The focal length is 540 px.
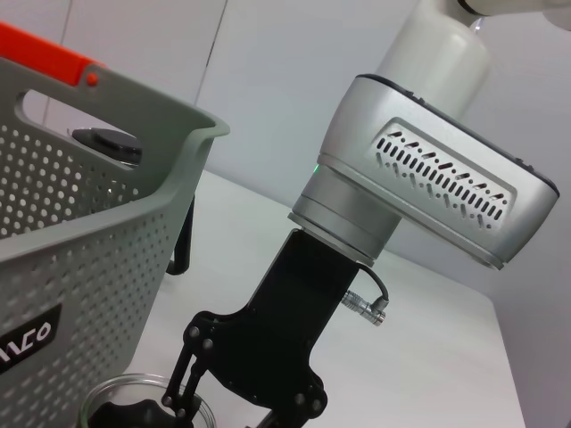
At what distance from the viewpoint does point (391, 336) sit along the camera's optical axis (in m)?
0.605

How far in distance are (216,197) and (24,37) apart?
0.445 metres

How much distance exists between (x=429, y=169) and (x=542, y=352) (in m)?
0.727

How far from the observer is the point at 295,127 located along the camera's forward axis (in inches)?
34.50

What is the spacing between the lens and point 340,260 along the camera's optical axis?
0.979ft

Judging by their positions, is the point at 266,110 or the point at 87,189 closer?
the point at 87,189

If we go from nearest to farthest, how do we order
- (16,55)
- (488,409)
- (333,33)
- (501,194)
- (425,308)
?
1. (501,194)
2. (16,55)
3. (488,409)
4. (425,308)
5. (333,33)

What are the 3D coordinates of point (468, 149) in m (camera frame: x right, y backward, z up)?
(0.093, -0.268, 0.033)

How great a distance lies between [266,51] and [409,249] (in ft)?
1.279

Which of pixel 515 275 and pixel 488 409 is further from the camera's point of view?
pixel 515 275

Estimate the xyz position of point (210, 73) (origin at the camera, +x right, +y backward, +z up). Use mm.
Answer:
(-112, -891, 235)

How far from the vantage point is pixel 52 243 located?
210mm

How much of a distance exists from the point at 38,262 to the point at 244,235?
1.655 feet

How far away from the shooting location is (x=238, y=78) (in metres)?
0.880

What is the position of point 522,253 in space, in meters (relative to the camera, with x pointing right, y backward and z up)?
(0.371, -0.838, -0.056)

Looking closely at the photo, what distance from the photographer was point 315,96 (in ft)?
2.809

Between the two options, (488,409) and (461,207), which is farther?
(488,409)

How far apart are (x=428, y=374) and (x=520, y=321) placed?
37.9cm

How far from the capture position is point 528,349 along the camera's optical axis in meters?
0.872

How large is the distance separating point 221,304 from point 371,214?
274 millimetres

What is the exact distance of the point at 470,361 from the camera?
62.5cm

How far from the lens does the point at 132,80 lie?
38.3 cm

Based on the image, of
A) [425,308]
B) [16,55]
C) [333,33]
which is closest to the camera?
[16,55]
